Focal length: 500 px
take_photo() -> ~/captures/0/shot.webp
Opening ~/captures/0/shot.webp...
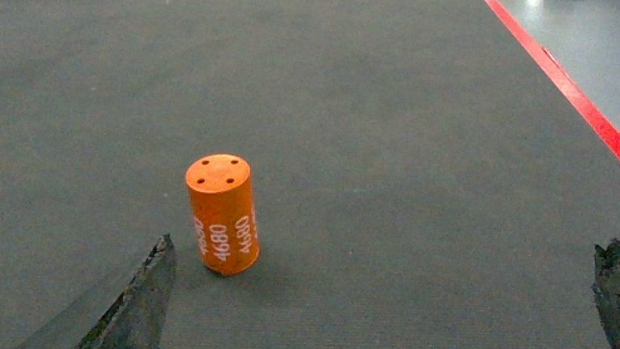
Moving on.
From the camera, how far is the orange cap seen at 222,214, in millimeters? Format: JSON {"result_mm": 341}
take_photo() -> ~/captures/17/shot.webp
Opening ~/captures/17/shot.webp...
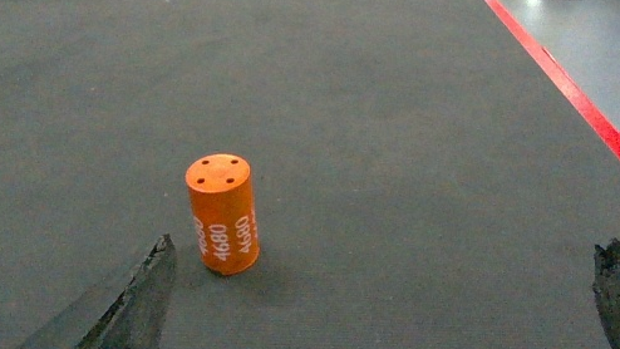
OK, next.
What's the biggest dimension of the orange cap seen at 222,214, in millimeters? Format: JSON {"result_mm": 90}
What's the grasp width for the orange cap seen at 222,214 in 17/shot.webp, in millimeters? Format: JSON {"result_mm": 42}
